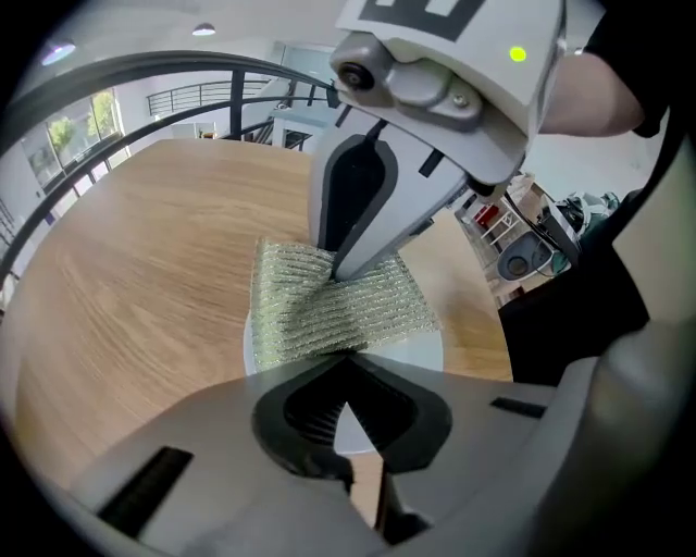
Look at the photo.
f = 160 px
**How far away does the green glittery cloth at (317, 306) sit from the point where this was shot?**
10.2 centimeters

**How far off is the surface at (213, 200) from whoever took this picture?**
15.5 centimeters

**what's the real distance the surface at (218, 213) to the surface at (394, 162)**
18.0 centimeters

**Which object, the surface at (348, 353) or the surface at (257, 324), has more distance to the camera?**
the surface at (348, 353)

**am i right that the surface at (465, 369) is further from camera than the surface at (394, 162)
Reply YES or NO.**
YES

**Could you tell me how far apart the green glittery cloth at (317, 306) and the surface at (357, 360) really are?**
4.4 centimeters

